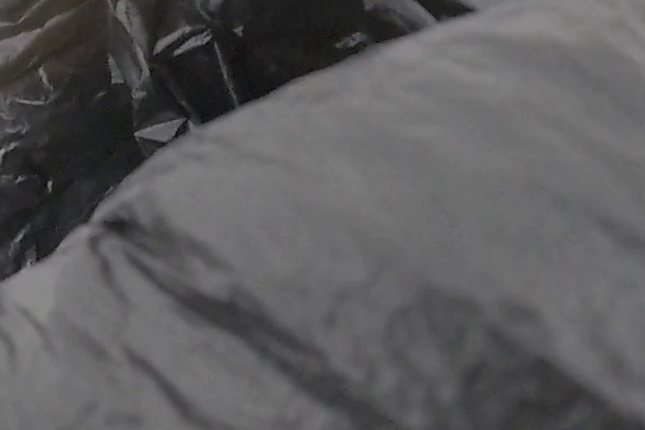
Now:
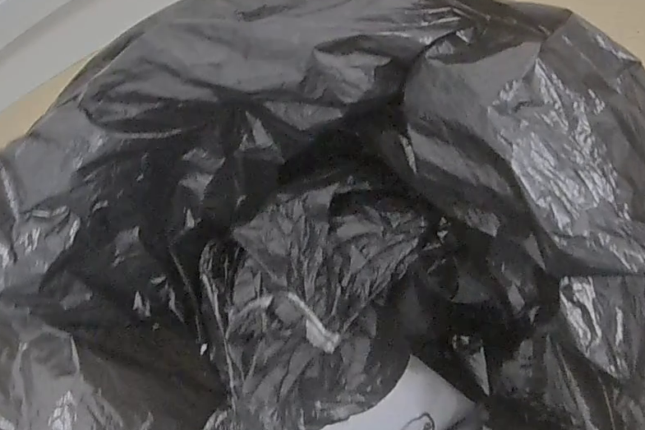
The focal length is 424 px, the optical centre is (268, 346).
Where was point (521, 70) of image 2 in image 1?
moved
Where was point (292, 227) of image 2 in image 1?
moved
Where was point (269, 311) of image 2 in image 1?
moved
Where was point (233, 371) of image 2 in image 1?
moved
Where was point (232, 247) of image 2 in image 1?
moved
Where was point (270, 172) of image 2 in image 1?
moved
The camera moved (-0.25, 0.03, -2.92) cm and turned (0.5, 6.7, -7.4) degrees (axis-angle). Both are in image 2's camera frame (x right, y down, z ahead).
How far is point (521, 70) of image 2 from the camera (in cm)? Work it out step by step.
Same point in image 1: it moved, so can't triangulate
Depth by eye ≈ 7.3 cm
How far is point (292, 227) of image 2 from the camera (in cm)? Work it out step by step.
Same point in image 1: it moved, so can't triangulate
Depth by eye ≈ 14.4 cm
